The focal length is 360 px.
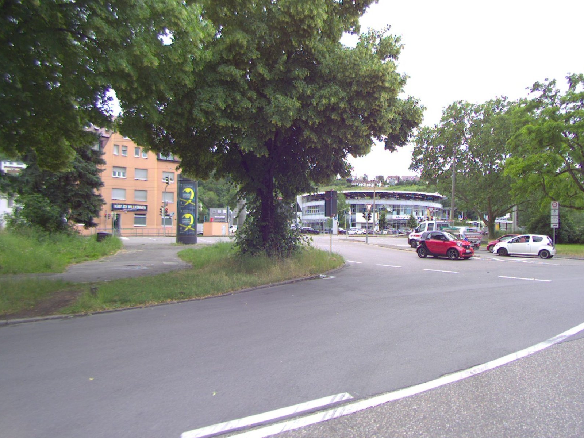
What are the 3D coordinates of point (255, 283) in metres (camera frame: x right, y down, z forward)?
(-0.98, 1.70, 9.93)

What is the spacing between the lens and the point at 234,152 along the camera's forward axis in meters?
14.9

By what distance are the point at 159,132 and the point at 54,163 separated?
3.49 m

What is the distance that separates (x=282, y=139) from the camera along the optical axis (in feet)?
44.1

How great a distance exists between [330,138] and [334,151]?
3412 millimetres

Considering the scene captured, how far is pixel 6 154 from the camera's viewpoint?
12556mm

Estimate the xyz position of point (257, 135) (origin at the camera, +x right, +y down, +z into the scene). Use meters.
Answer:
(-1.05, -2.44, 11.07)

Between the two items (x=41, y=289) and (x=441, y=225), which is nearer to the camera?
(x=41, y=289)

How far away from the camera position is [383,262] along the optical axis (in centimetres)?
1573

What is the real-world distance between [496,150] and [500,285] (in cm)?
3511

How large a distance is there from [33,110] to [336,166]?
34.9 feet

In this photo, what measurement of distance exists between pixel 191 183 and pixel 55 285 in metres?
17.0

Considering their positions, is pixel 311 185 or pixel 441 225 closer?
pixel 311 185

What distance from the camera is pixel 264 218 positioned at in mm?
13865

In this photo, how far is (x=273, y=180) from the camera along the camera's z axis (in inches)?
669

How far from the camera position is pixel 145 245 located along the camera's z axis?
73.7ft

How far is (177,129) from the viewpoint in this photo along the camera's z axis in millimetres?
12527

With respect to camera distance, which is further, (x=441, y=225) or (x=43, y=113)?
(x=441, y=225)

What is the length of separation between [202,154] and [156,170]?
1852 inches

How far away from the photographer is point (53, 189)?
869 inches

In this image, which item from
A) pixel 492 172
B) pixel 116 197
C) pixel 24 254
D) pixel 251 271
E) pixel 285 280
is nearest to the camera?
pixel 285 280

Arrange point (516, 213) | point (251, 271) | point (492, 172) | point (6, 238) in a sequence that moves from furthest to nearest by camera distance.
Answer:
point (516, 213)
point (492, 172)
point (6, 238)
point (251, 271)

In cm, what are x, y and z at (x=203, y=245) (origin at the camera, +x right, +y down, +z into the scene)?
(-516, 150, 2153)
